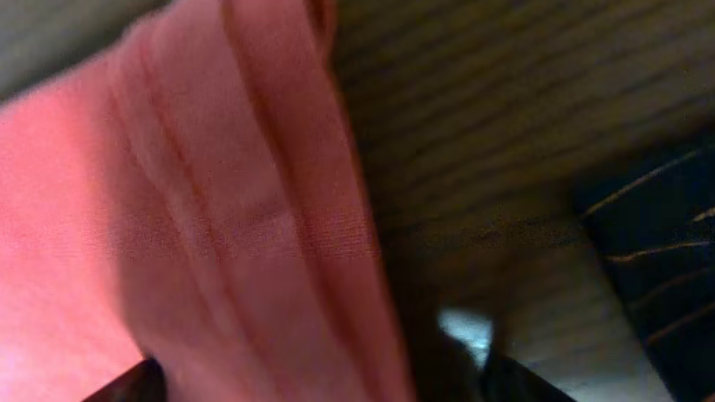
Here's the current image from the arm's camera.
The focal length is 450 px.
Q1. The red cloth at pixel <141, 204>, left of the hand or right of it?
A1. Left

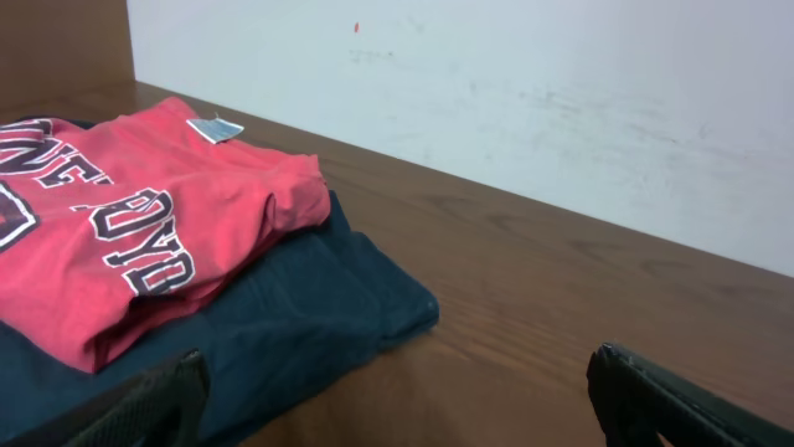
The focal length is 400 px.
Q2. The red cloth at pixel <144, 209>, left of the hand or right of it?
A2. Left

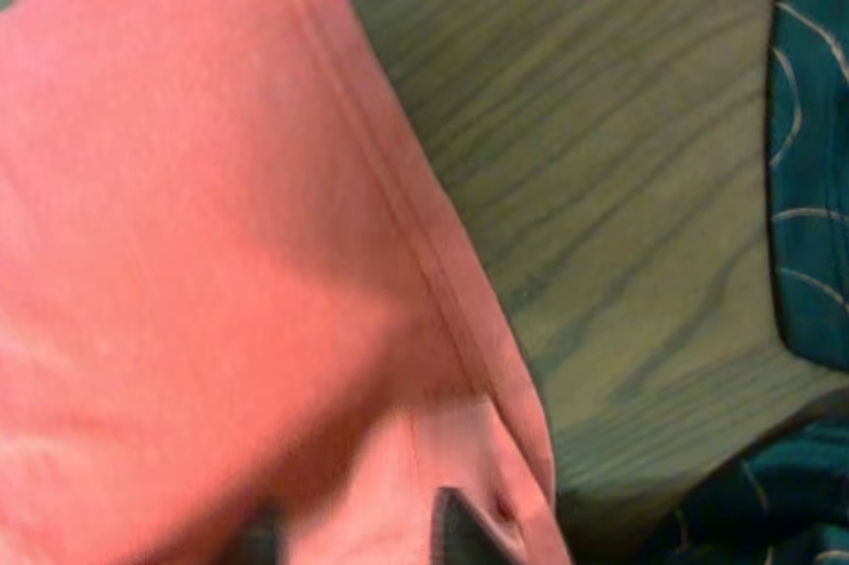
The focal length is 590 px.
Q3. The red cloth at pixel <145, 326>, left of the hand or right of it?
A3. Left

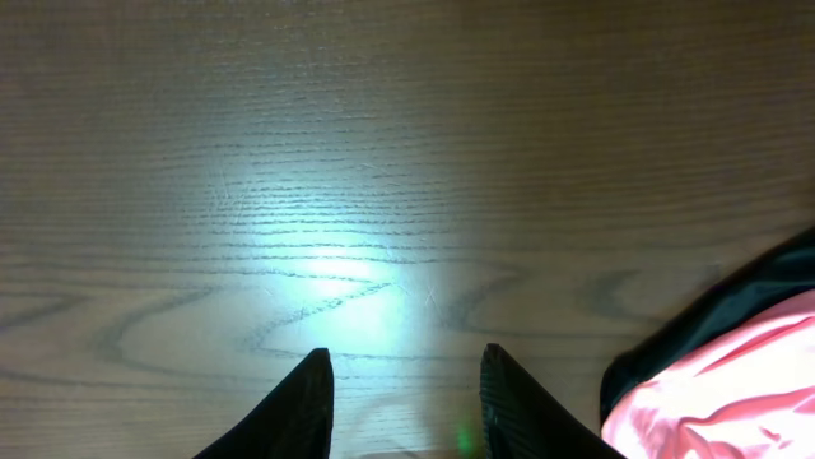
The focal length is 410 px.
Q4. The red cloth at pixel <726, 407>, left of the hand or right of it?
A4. Right

